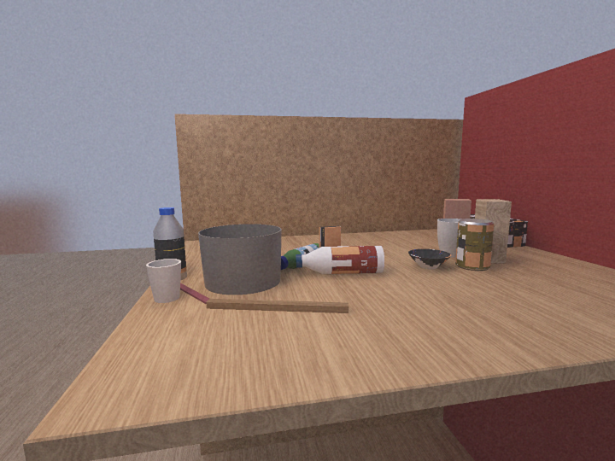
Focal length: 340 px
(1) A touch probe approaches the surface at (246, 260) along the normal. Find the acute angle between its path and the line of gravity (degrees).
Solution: 87°
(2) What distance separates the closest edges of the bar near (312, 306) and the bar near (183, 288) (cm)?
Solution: 0.8 cm
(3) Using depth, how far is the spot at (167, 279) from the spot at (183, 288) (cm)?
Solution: 7.8 cm
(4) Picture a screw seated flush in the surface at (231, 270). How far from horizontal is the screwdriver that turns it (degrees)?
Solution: 3°
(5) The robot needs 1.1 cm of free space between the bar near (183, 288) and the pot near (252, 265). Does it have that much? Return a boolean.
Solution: true
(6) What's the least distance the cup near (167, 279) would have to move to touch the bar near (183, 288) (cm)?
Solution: 1.5 cm
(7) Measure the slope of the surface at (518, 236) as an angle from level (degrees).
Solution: 90°
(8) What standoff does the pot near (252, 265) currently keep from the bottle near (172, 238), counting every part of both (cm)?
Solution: 5.0 cm
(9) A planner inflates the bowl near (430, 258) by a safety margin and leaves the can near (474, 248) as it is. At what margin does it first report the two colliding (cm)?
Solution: 1.8 cm
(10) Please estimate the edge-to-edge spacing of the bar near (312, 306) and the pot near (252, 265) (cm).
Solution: 4.8 cm
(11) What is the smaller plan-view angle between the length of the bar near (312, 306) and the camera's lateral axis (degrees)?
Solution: 6°
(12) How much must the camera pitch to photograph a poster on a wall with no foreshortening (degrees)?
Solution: 10°
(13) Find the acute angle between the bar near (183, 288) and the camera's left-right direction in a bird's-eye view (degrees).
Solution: 46°
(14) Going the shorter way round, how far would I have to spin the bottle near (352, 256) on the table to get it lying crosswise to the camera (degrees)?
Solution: 2°
